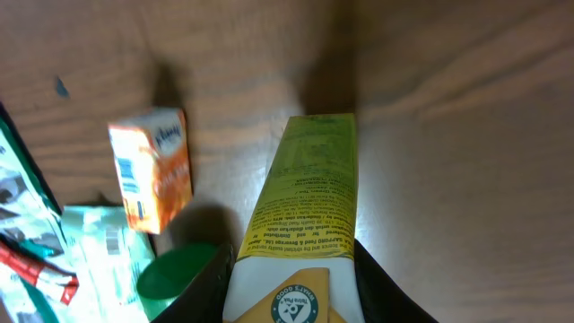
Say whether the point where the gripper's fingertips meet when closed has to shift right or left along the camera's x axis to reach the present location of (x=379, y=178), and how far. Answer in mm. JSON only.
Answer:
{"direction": "right", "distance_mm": 68}

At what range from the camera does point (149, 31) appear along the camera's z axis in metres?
0.20

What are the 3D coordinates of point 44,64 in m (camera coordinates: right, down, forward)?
(-0.183, -0.073, 0.219)

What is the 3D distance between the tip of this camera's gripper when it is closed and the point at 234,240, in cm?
16.4

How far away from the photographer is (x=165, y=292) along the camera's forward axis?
0.660 ft

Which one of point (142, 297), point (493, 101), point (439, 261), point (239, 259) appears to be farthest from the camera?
point (439, 261)

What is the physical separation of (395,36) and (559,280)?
216 mm

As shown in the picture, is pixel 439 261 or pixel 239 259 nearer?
pixel 239 259

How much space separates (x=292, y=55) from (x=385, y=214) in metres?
0.13

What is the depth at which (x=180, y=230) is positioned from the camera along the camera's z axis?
0.25 metres

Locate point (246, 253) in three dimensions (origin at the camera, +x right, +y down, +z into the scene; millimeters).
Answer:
(-11, 27, 83)

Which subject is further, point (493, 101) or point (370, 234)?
point (370, 234)

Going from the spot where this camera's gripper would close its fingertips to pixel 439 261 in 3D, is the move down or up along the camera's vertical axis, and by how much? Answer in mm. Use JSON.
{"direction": "down", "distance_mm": 44}

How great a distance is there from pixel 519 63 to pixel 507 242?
12.6cm

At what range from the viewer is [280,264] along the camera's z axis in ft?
0.25

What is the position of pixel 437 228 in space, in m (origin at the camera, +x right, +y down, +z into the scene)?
(0.113, 0.050, 0.214)

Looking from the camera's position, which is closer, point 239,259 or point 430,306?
point 239,259

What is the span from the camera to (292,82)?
194 mm

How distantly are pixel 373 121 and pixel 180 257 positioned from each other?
18.3 cm

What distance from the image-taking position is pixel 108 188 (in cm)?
25.1

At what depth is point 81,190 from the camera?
10.12 inches

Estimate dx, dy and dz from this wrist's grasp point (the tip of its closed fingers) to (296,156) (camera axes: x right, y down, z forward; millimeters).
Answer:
(5, -36, 27)

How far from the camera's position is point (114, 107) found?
0.729ft

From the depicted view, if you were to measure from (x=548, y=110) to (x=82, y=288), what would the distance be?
1.272ft

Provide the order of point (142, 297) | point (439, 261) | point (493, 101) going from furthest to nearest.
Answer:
point (439, 261) → point (142, 297) → point (493, 101)

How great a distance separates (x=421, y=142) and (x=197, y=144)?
0.16 m

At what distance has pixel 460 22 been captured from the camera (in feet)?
0.55
